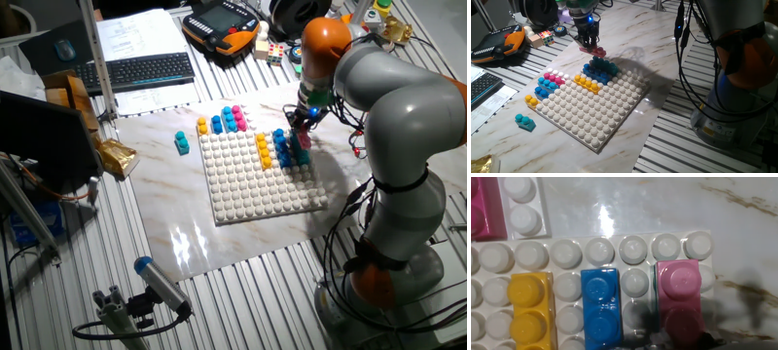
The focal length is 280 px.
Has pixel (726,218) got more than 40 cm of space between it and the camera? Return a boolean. false
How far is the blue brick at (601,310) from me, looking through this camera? 22.7 cm
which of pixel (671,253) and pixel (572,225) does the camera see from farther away pixel (572,225)
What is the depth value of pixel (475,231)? 25.6 cm
